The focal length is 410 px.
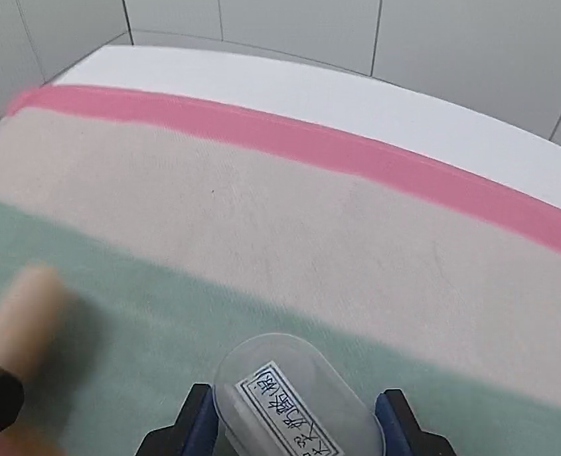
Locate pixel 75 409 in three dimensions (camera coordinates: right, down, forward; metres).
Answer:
(-0.077, 0.064, 0.127)

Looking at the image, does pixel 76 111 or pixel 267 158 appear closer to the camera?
pixel 267 158

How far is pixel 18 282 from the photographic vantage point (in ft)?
0.466

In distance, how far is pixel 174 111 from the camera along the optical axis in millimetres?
241

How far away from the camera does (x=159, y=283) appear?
16.1 centimetres

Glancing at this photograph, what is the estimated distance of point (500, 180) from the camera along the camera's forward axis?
0.200 metres

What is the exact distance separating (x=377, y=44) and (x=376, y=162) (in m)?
0.843

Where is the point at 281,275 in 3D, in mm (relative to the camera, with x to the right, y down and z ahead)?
(1, 19, 162)

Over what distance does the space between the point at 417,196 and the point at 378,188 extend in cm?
2.0

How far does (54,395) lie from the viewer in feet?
0.424

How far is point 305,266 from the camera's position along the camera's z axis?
0.165m

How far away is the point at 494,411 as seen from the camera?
12.3 cm

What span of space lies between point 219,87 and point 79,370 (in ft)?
0.631

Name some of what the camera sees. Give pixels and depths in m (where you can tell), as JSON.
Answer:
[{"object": "clear oval plastic case", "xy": [298, 425]}, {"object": "puff", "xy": [24, 312], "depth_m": 0.133}]

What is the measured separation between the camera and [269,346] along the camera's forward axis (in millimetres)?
117

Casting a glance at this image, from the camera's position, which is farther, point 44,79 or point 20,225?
point 44,79

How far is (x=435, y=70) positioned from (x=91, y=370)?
0.963m

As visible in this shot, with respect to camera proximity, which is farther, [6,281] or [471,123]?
[471,123]
